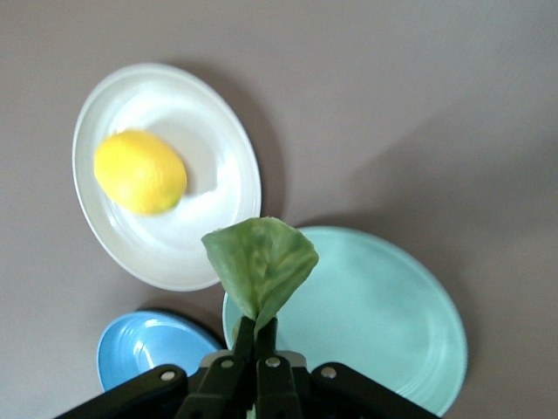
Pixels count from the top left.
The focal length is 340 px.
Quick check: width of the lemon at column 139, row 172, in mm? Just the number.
76
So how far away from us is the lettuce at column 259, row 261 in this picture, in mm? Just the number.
147
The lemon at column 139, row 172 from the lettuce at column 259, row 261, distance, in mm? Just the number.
156
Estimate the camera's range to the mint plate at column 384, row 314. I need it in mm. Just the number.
275
